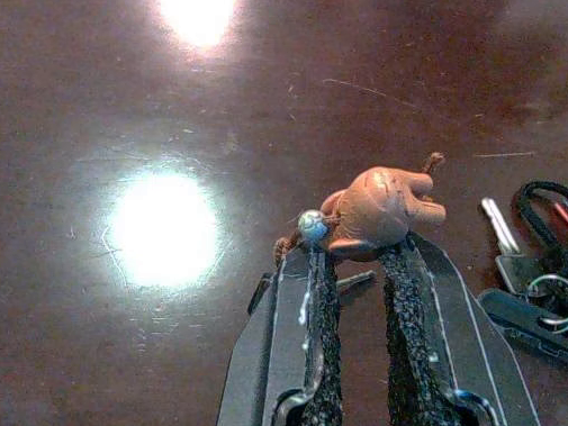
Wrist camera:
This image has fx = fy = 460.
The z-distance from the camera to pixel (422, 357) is 2.7 in.
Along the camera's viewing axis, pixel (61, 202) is 7.4 in out.
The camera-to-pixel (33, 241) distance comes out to 7.0 in.
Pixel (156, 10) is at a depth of 10.2 in.
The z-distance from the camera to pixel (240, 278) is 6.9 in.
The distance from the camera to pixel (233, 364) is 2.8 in.
